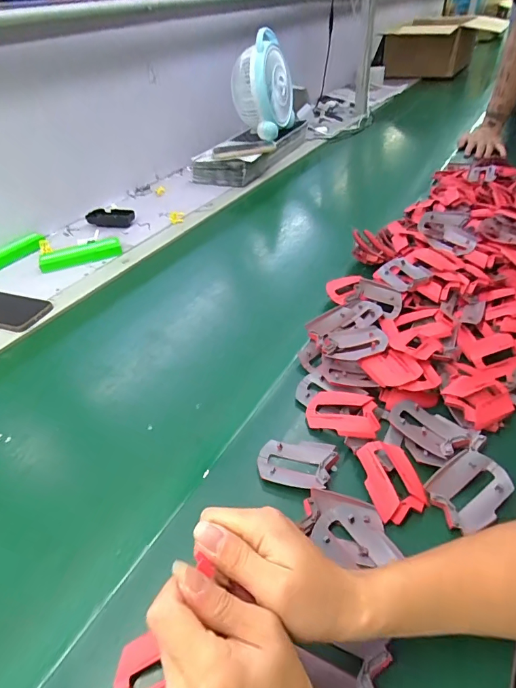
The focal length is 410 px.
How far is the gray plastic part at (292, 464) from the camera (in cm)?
44.2
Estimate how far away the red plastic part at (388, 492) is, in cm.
41.9
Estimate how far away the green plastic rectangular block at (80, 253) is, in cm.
81.7
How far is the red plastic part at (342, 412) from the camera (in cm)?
47.6
